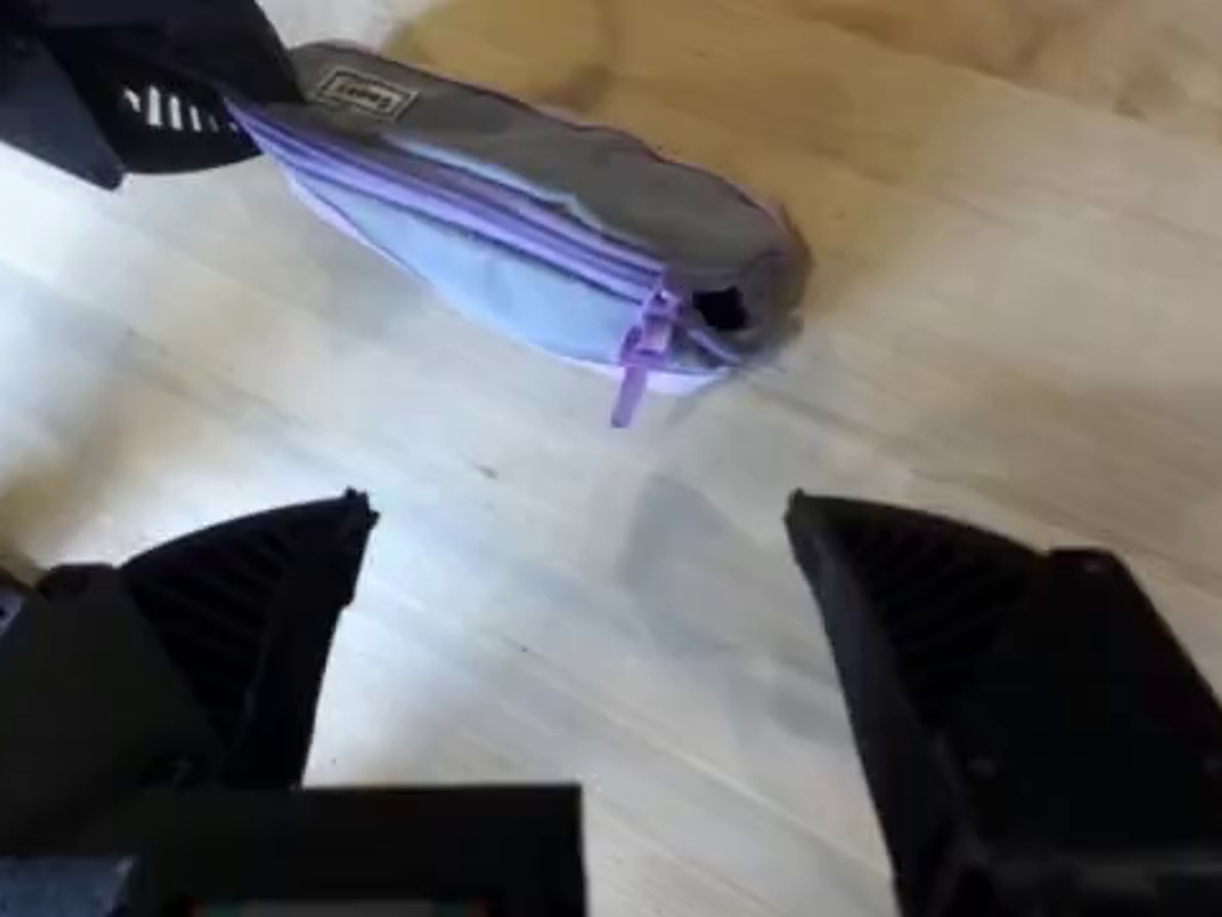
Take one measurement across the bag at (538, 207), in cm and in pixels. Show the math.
Physical size: about 21.0 cm
Edge pixels: (311, 46), (749, 357)
Size in pixels = sqrt((749 - 311)^2 + (357 - 46)^2) = 537 px
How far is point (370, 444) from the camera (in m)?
0.420
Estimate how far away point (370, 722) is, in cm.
42.7
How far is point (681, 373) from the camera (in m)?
0.340
